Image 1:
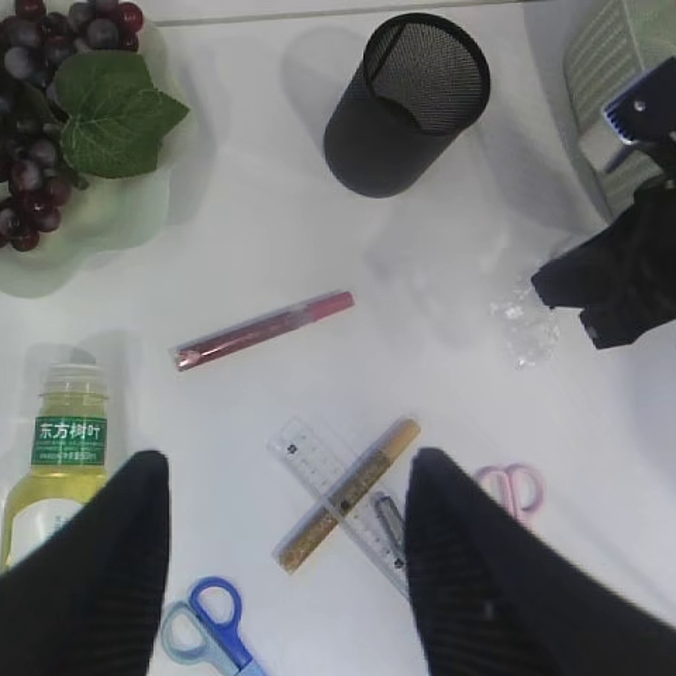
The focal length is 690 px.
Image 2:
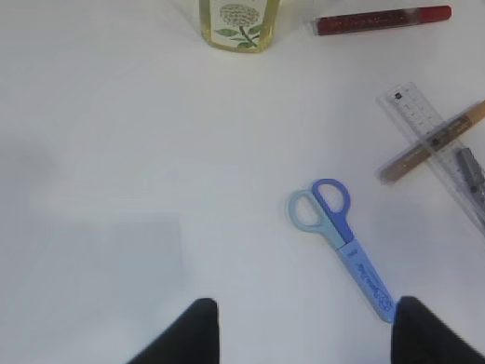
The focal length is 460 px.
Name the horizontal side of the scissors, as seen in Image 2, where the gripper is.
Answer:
left
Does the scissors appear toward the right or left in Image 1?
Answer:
left
